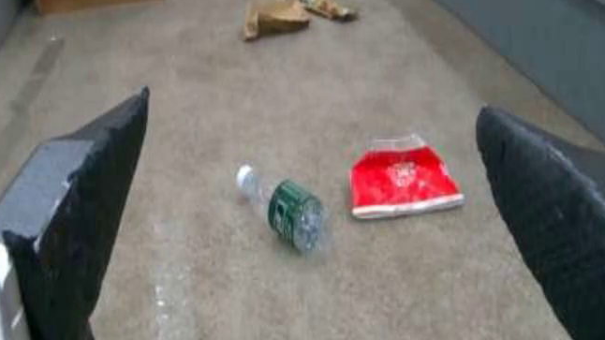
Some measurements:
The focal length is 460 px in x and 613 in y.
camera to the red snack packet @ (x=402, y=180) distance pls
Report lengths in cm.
Approximately 70.9 centimetres.
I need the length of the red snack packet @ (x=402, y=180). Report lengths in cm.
Approximately 15.4 centimetres.
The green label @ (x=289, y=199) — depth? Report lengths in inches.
Approximately 25.1 inches.
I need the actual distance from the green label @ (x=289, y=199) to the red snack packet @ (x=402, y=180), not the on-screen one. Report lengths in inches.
Approximately 7.4 inches.
